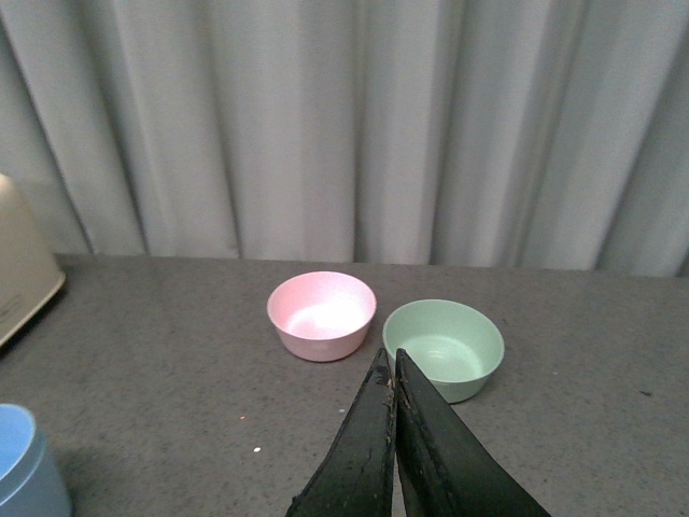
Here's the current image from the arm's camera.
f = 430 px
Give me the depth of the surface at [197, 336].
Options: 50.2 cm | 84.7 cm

50.2 cm

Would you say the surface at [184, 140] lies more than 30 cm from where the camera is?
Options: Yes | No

Yes

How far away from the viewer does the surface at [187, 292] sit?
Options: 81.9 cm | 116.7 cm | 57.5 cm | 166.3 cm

57.5 cm

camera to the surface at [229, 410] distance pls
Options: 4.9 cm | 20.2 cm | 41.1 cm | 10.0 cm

41.1 cm

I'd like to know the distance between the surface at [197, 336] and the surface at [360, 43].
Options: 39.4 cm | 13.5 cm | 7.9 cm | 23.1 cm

39.4 cm

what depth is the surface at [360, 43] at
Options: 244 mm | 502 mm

502 mm

